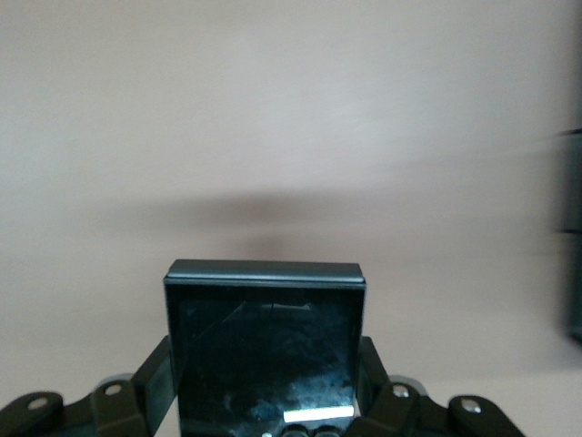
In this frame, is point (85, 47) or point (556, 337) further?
point (556, 337)

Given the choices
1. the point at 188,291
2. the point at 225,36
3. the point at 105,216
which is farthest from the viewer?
the point at 105,216

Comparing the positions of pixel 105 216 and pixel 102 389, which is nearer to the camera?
pixel 102 389

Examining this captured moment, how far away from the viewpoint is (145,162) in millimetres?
315

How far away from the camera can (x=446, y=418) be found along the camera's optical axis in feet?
0.338

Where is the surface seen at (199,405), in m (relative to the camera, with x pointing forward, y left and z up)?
(0.146, 0.039, -0.078)

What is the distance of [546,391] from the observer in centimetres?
35.1

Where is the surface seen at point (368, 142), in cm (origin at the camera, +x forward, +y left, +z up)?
(31.2, -6.7, 6.9)

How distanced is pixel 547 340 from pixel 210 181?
1.181ft

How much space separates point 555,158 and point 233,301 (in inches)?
12.86

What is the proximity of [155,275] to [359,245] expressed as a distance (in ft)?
0.634

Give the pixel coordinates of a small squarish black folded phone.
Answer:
(265, 338)

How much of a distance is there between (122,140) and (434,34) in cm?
28.7

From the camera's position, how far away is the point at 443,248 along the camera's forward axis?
1.075ft

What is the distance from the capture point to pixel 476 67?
0.992 feet

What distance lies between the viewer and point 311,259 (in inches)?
12.94

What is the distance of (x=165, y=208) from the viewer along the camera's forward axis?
0.321 metres

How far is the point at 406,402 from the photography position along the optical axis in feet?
0.339
